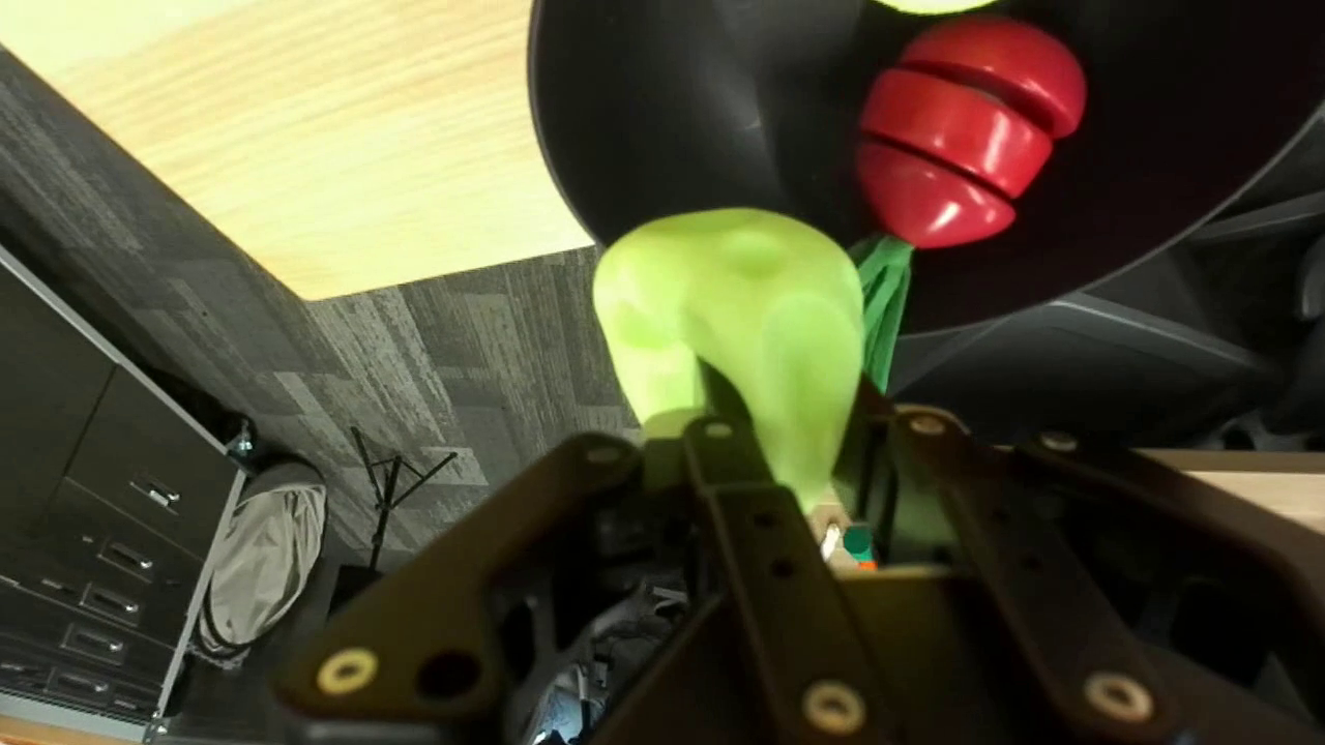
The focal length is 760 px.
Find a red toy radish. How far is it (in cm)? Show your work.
Pixel: (977, 99)
Endpoints: (881, 73), (1034, 177)
Size in pixels = sqrt((1034 - 881)^2 + (177 - 73)^2) = 185 px
Physical size: about 4.7 cm
Depth = focal length * physical size / size in pixels = 760 * 4.7 / 185 = 19.3 cm
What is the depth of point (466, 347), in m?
1.904
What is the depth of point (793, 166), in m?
0.243
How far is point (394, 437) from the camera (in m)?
2.342
